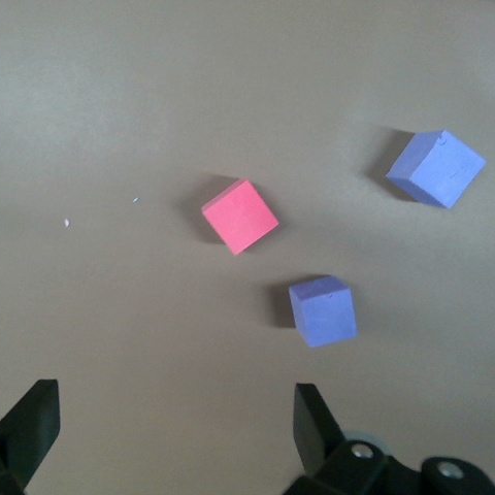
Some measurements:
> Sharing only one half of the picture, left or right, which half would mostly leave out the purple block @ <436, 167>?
Left
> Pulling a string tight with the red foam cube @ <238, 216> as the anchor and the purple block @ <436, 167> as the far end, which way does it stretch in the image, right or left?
Right
